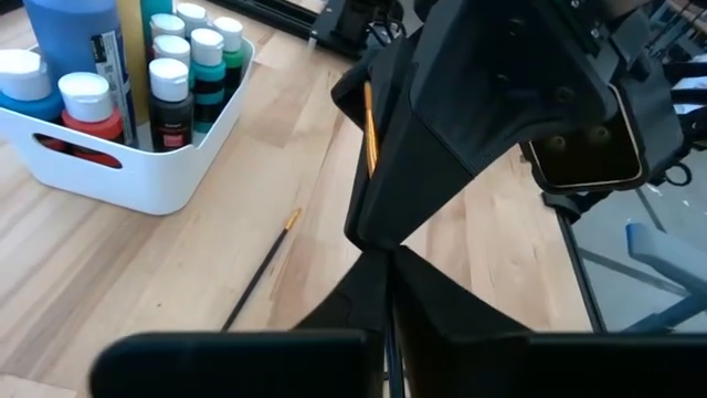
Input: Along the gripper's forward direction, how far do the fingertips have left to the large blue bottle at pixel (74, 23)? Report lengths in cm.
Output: 15.4
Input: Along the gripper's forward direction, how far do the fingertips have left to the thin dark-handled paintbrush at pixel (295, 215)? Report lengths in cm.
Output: 23.2
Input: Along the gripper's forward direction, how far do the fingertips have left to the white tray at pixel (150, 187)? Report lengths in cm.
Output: 16.4
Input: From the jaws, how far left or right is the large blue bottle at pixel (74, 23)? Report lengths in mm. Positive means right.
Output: -191
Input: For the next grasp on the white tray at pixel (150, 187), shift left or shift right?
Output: left
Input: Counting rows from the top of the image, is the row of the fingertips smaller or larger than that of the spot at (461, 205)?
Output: larger
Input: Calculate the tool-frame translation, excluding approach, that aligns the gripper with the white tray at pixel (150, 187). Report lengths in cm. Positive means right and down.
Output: [-16.9, 2.7]
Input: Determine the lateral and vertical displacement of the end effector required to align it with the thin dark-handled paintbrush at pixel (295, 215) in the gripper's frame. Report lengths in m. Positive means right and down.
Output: [-0.071, 0.077]
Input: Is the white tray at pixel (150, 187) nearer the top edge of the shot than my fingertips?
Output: yes
